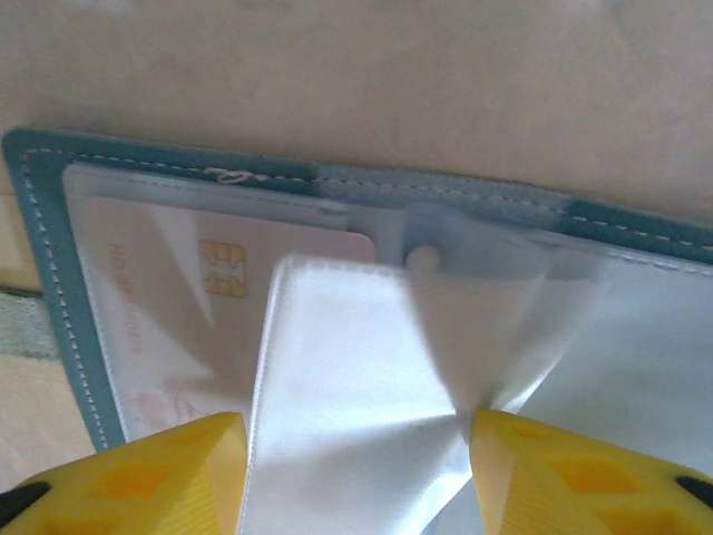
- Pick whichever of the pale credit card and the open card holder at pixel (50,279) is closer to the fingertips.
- Should be the pale credit card.
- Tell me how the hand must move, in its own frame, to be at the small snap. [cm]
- Shift 1 centimetre to the right, 4 centimetres up and 1 centimetre forward.
